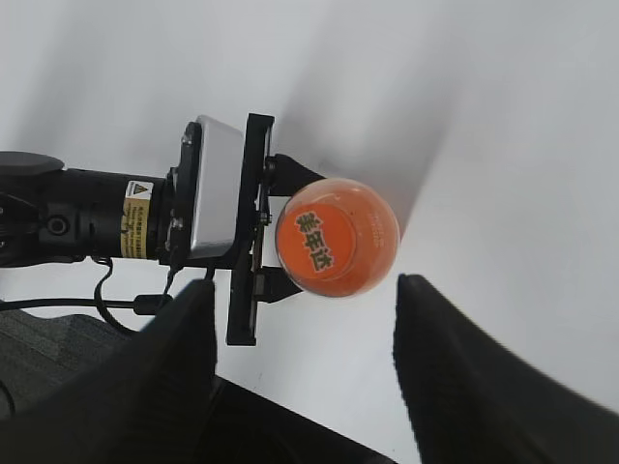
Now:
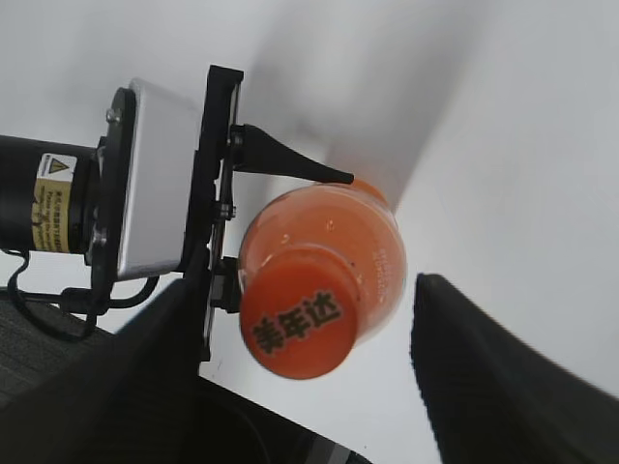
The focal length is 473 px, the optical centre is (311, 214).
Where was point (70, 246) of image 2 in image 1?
[147, 250]
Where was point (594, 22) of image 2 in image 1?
[557, 64]
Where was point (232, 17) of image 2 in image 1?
[264, 82]
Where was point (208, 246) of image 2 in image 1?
[250, 252]
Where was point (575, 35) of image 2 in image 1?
[542, 75]
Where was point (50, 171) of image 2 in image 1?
[135, 192]
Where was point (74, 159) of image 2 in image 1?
[151, 184]
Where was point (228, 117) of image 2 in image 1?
[263, 151]
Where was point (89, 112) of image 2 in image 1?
[151, 164]
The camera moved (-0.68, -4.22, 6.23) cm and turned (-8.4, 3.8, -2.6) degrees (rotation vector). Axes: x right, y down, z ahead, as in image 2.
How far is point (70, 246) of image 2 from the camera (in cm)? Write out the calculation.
Match in image 1: (147, 250)
Lens distortion: small
Corrected for the turn = (147, 250) rotated by (8.4, -3.8, 2.6) degrees = (111, 172)
Disparity in y = 172 - 246 = -74 px
Pixels from centre = 172 - 214 = -42 px
Depth = (focal length * move down - pixels from centre * move ahead) / disparity = (473 * (-4.22) - (-42) * 6.23) / (-74) = (-1996.06 - (-261.66)) / (-74) = -1734.4 / (-74) = 23.4 cm
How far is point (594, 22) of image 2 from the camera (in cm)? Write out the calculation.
Match in image 1: (557, 64)
Lens distortion: small
Corrected for the turn = (557, 64) rotated by (8.4, -3.8, 2.6) degrees = (539, 1)
Disparity in x = 539 - 594 = -55 px
Pixels from centre = 539 - 311 = 228 px
Depth = (focal length * move right - pixels from centre * move ahead) / disparity = (473 * (-0.68) - 228 * 6.23) / (-55) = (-321.64 - 1420.44) / (-55) = -1742.08 / (-55) = 31.7 cm
